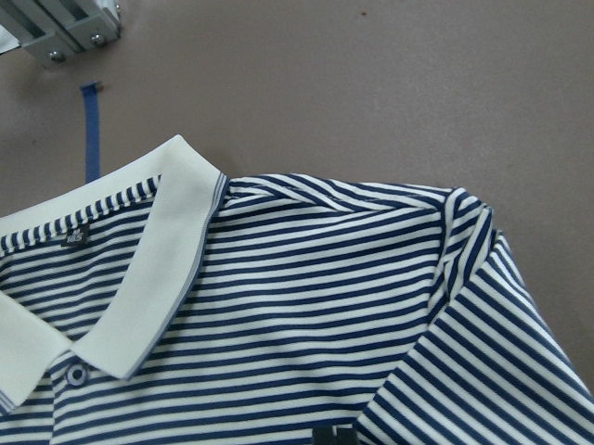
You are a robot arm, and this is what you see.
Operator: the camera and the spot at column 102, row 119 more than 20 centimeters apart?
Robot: yes
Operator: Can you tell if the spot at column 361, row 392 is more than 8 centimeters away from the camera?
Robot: yes
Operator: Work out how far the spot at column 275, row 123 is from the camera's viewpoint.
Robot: 24.7 centimeters
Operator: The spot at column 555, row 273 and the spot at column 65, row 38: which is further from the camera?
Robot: the spot at column 65, row 38
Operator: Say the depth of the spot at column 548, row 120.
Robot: 21.0 centimeters
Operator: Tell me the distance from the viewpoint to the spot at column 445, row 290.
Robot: 18.3 centimeters
